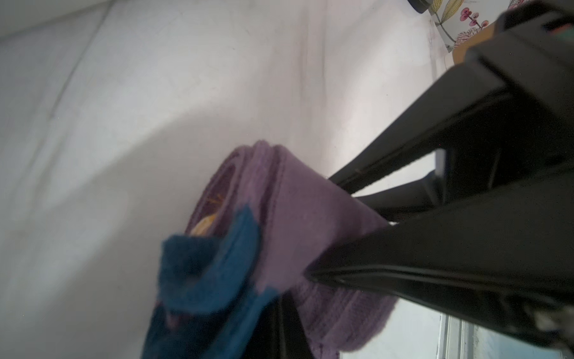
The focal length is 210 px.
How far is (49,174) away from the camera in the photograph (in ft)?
0.21

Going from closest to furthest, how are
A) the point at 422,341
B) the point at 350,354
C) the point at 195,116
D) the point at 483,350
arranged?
the point at 195,116
the point at 350,354
the point at 422,341
the point at 483,350

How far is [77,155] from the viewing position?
0.07 meters

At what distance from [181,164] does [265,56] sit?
0.08 m

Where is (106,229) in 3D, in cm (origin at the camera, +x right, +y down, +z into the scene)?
(-6.3, 1.6, 7.2)

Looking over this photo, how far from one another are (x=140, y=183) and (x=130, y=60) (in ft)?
0.16

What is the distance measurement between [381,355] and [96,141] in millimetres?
196

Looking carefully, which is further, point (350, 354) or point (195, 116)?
point (350, 354)

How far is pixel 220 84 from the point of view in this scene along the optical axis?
0.11 m

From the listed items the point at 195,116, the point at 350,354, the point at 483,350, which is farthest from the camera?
the point at 483,350

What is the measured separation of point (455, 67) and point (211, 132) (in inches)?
3.83

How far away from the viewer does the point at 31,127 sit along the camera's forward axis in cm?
6.4

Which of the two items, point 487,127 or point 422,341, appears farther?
point 422,341

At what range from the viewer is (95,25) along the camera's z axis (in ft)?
0.26

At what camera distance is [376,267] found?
0.06m

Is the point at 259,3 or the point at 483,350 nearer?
the point at 259,3

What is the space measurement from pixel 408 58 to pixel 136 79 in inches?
12.63

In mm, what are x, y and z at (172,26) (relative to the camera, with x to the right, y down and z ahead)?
(-55, -68, 97)

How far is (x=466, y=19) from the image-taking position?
0.44m

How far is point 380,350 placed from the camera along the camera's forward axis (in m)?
0.15

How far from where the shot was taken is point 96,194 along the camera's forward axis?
72 millimetres

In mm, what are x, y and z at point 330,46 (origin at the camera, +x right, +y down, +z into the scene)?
(36, -105, 178)

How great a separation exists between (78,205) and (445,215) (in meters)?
0.11
